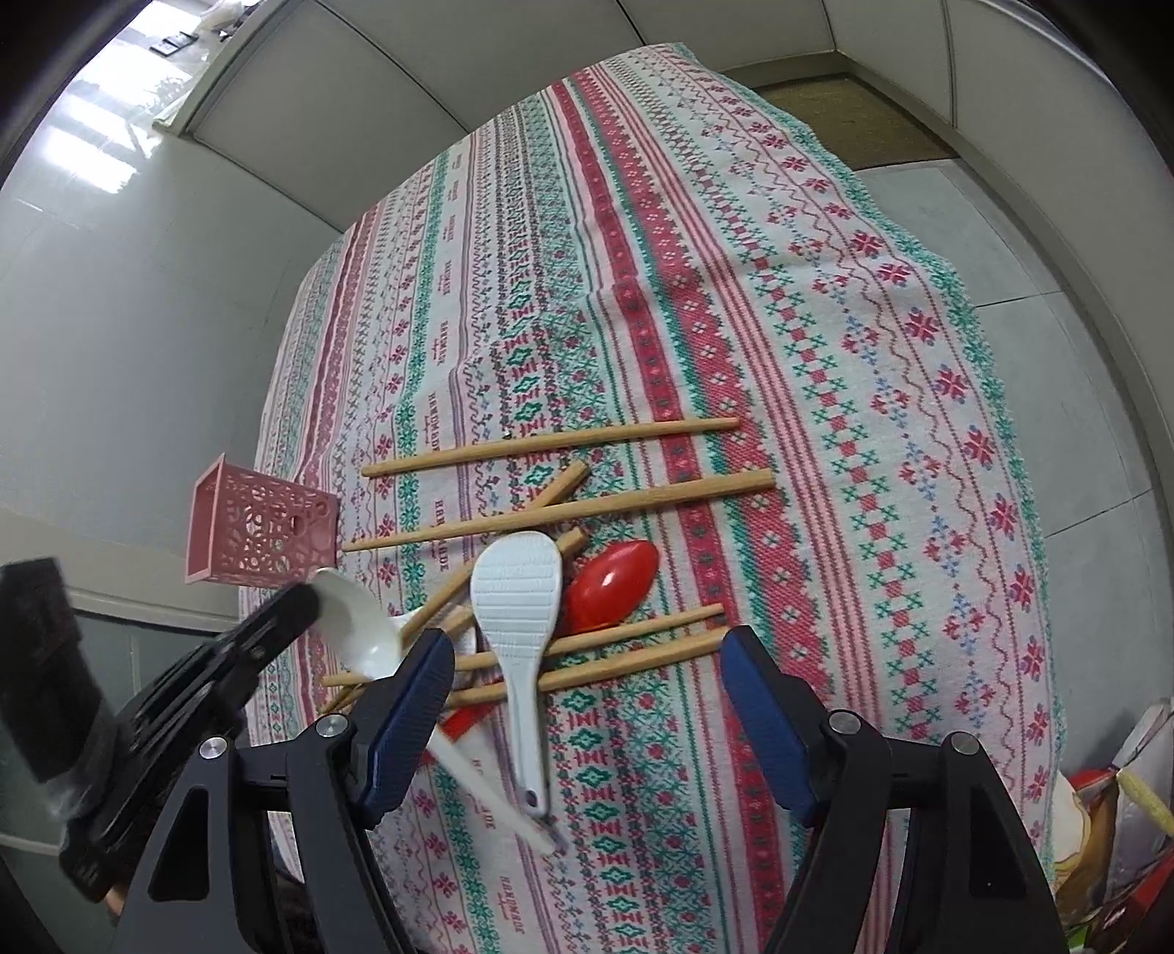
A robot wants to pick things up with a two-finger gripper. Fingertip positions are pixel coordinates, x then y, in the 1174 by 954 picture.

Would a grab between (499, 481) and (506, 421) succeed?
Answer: Yes

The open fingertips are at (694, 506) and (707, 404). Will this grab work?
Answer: No

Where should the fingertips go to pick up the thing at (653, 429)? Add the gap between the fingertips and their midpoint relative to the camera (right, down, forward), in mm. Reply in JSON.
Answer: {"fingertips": [[500, 476], [506, 425]], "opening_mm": 29, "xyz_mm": [-45, -34, 233]}

